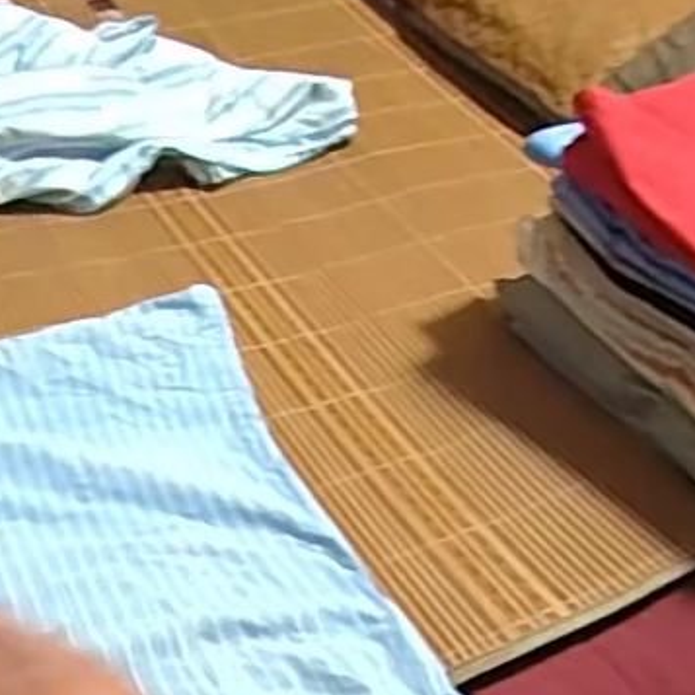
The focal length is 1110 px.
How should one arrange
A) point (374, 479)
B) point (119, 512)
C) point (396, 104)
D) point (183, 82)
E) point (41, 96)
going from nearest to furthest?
point (119, 512), point (374, 479), point (41, 96), point (183, 82), point (396, 104)

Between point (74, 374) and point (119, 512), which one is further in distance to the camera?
point (74, 374)

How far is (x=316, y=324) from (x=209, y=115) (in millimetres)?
272

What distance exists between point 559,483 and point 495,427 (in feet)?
0.198

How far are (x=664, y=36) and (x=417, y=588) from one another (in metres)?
0.641

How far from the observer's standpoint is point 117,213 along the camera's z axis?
868mm

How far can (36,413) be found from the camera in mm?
639

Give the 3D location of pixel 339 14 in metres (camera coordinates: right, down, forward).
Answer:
(-0.011, -0.344, 1.194)

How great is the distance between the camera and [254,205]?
0.900 metres

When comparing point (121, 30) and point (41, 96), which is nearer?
point (41, 96)

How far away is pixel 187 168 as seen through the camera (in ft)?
2.981

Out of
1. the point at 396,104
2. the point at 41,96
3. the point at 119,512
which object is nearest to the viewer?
the point at 119,512

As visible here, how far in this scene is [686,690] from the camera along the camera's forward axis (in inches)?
22.15

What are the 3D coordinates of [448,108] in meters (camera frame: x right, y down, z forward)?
(0.093, -0.222, 1.072)

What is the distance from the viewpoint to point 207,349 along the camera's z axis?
0.701 m

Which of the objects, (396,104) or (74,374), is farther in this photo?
(396,104)

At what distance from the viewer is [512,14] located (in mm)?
1072

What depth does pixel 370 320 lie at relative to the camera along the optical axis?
31.22 inches

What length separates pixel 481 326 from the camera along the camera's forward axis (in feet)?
2.654

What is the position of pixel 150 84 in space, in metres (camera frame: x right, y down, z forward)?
(-0.165, -0.218, 0.939)

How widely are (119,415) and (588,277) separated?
1.035 feet

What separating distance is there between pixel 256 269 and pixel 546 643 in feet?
1.223

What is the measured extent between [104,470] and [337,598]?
0.503ft
